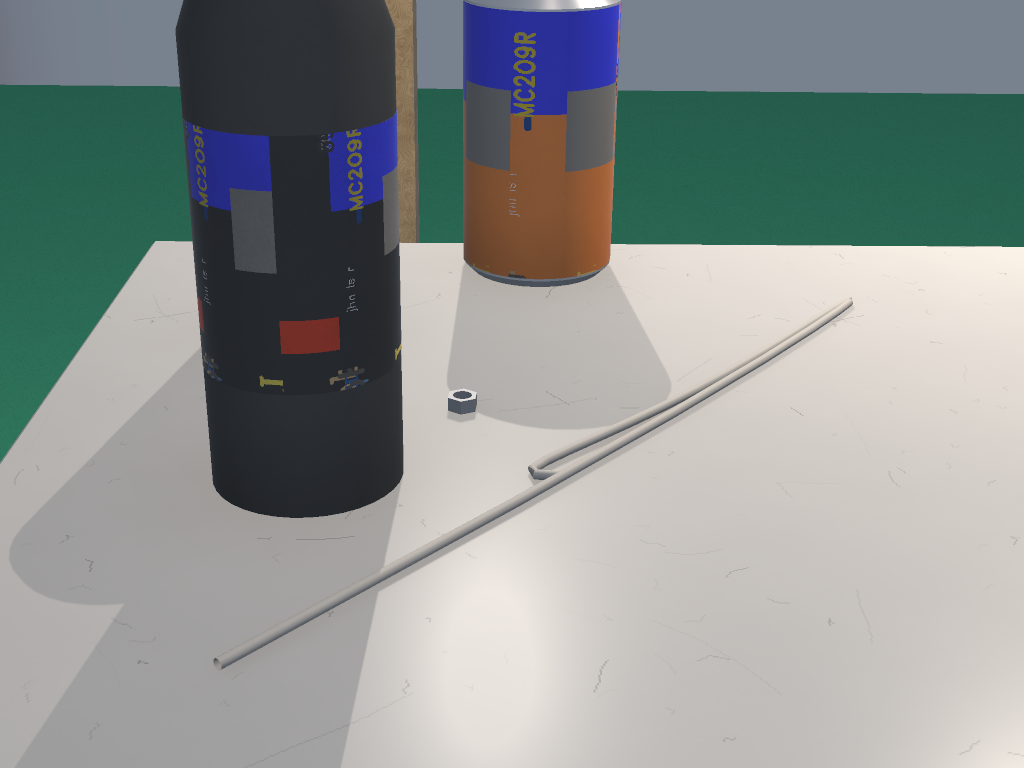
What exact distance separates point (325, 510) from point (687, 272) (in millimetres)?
262

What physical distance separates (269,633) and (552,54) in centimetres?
29.3

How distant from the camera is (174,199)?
350.7cm

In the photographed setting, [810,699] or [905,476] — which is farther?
[905,476]

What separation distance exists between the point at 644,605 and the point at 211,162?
0.167m

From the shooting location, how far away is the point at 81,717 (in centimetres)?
32.4

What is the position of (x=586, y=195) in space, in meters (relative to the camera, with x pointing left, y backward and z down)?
(-0.032, -0.586, -0.080)

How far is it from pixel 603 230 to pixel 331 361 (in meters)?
0.235

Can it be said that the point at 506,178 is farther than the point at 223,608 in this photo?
Yes

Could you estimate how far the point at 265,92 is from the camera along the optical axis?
361 millimetres

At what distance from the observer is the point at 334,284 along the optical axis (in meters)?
0.386

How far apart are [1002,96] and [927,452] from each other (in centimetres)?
470.9

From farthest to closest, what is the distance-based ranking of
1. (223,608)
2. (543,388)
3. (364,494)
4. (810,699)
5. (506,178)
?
(506,178), (543,388), (364,494), (223,608), (810,699)

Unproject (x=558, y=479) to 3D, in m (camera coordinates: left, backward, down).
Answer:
(-0.014, -0.431, 0.030)

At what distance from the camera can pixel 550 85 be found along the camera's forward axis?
0.561 meters

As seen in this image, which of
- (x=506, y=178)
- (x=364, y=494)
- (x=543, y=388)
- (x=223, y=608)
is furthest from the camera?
(x=506, y=178)

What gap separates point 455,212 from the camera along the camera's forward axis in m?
3.436

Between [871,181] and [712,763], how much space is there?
362.0 cm

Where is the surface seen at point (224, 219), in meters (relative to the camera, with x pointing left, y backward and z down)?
(0.079, -0.379, -0.045)

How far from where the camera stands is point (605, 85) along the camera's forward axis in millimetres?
574

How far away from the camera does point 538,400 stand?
491 mm

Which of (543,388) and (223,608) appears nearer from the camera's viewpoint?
(223,608)

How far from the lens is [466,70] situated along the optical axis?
22.85 inches
